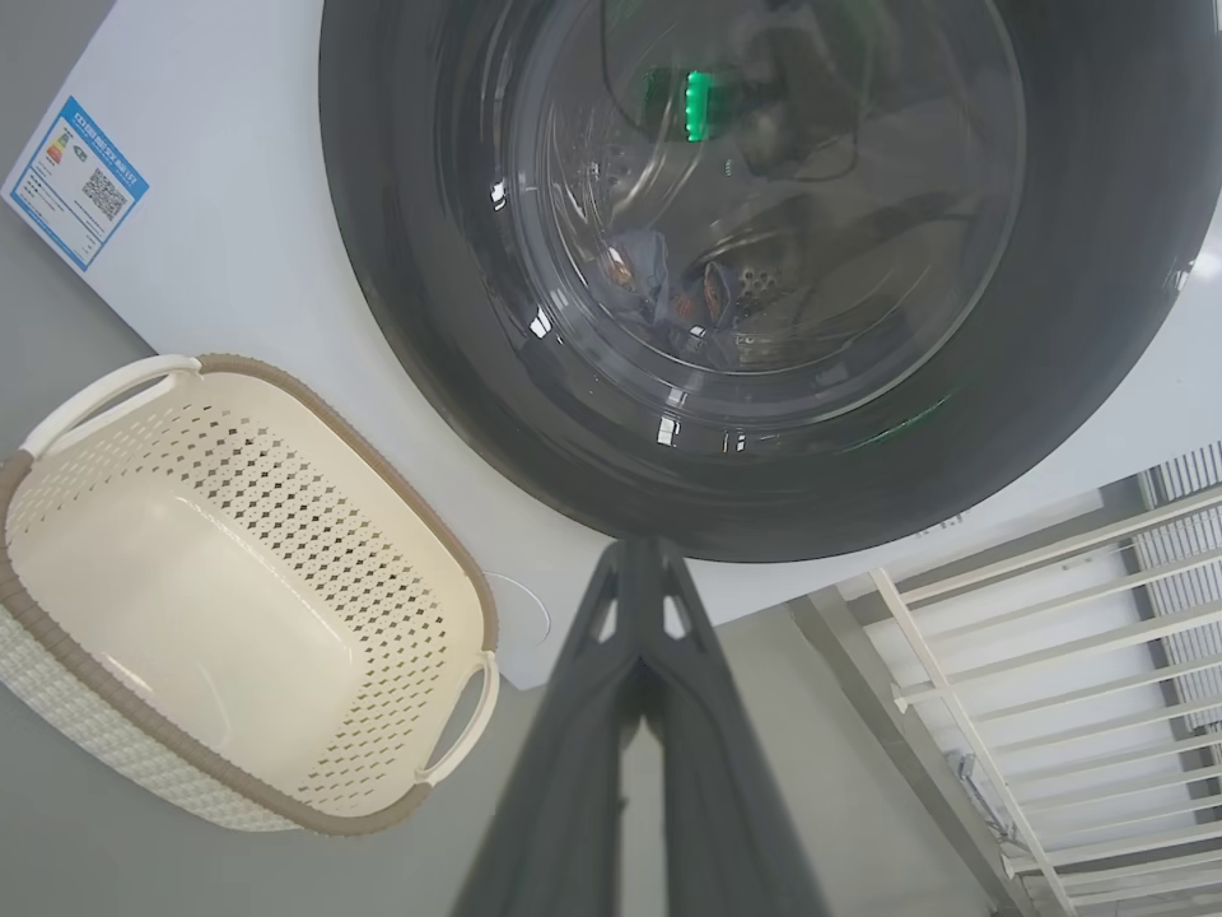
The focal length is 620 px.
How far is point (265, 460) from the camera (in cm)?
48.0
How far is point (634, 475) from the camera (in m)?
0.454
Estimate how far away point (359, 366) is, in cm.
46.6
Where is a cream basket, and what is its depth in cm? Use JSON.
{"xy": [97, 534], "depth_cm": 42.7}
